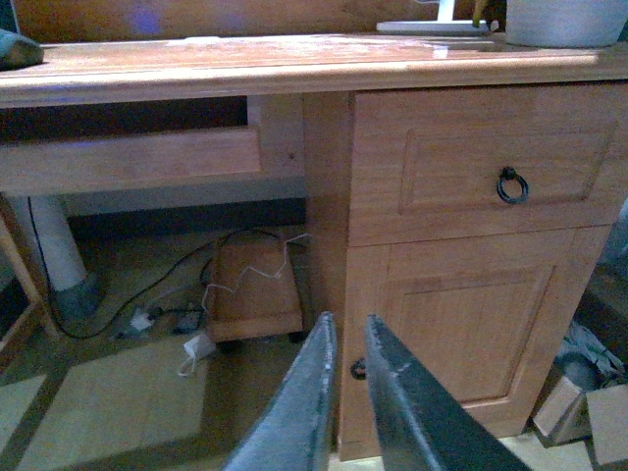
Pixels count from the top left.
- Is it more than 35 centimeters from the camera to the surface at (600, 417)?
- yes
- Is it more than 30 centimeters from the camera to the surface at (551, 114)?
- yes
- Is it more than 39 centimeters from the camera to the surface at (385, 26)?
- yes
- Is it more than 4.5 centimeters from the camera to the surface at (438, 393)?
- yes
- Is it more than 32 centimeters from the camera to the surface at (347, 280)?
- yes
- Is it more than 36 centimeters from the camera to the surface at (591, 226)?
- yes
